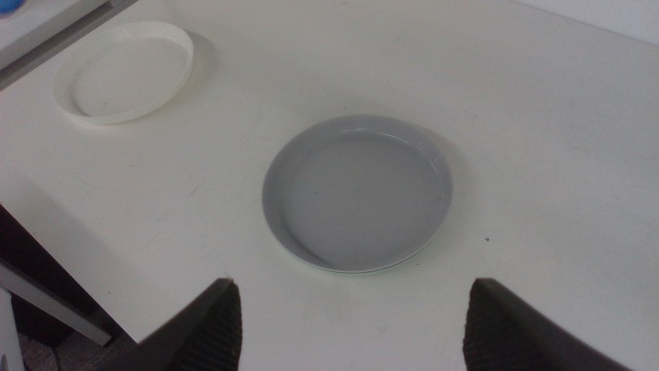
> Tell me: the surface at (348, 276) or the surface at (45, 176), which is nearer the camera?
the surface at (348, 276)
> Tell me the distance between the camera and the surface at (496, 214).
424 millimeters
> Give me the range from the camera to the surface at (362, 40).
595 millimeters
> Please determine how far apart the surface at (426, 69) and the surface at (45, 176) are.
454 millimeters
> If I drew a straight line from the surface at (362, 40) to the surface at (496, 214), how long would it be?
293 millimeters
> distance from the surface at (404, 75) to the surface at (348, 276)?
263 millimeters
